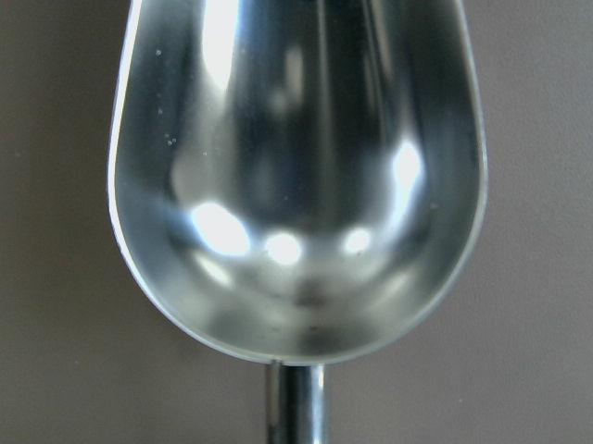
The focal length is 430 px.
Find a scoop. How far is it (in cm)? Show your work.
Location: (297, 184)
Edges: (112, 221), (481, 221)
Apparent size = 481 - 112 = 369 px
Actual size: about 9.9 cm
Distance = focal length * actual size / apparent size = 430 * 9.9 / 369 = 11.5 cm
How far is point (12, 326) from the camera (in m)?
0.17
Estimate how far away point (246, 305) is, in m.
0.12
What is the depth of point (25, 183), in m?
0.16
